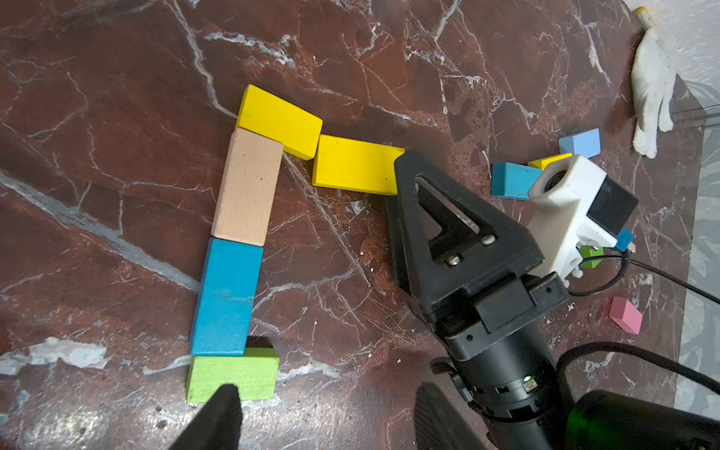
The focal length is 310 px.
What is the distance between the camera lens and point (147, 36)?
15.7 cm

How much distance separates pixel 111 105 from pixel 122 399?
145 mm

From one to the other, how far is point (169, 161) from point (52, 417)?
131 millimetres

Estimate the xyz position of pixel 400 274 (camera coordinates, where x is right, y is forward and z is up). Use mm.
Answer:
(28, 231, -33)

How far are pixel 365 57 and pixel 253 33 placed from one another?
8.4 centimetres

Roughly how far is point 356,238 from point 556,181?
0.14 meters

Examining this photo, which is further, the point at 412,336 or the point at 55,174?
the point at 412,336

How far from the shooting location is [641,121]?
1.586 feet

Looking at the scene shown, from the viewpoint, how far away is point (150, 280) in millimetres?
161

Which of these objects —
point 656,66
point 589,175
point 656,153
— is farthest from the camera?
point 656,153

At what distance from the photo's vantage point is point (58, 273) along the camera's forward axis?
0.14 m

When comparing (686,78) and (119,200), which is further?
(686,78)

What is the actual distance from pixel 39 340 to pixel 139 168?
0.09m

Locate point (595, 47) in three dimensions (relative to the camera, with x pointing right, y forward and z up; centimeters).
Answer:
(29.5, 42.9, 21.1)

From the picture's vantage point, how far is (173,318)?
6.63 inches

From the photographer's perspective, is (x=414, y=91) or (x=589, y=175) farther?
(x=414, y=91)

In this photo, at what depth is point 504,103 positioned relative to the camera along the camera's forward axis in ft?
1.08

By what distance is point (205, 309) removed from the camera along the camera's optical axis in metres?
0.17

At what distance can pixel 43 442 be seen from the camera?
138mm

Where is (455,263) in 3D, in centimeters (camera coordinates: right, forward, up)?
(5.0, 17.5, -1.9)

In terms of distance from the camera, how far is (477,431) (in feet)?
1.05

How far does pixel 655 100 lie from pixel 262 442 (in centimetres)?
65.5

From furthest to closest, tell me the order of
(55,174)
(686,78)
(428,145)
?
1. (686,78)
2. (428,145)
3. (55,174)
